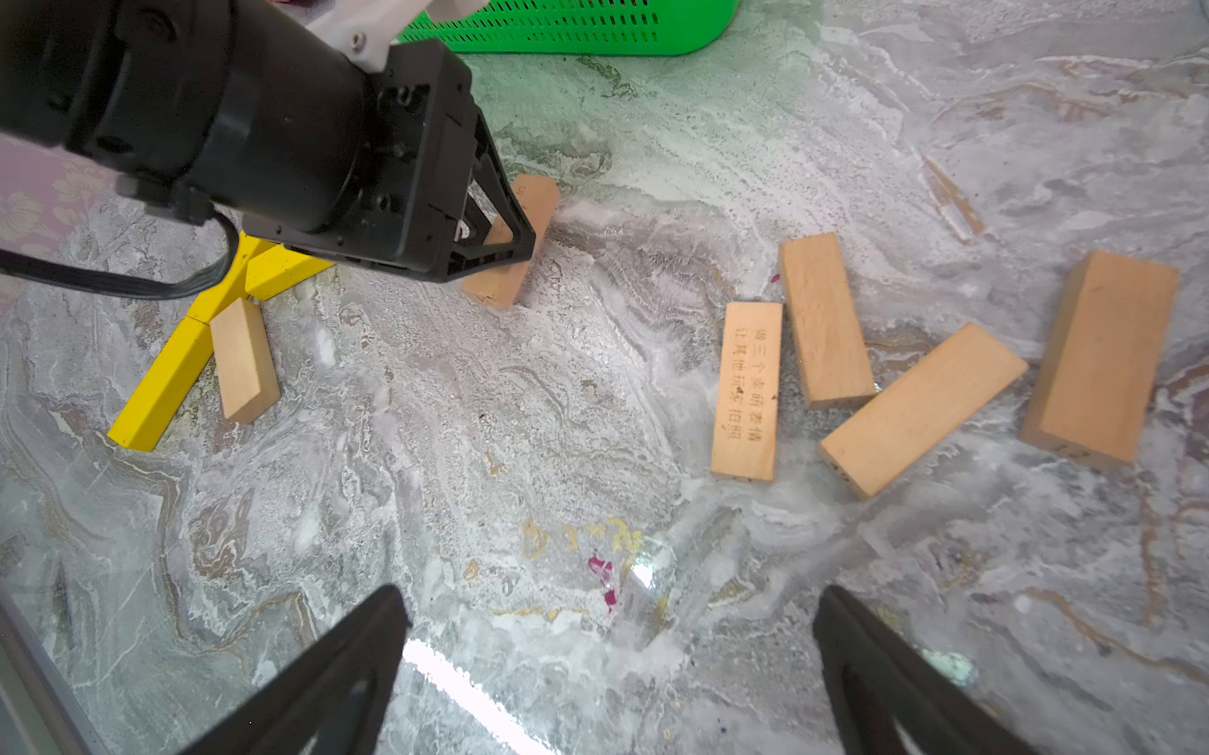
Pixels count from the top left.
Do you know how wide the slanted wood block at <749, 381> is, in cm?
Answer: 2.5
Pick the nearer of the plain wood block at <942, 391> and the slanted yellow block at <136, 431>.
Answer: plain wood block
How long is the slanted wood block at <749, 381> at its longest point, in cm?
Answer: 7.4
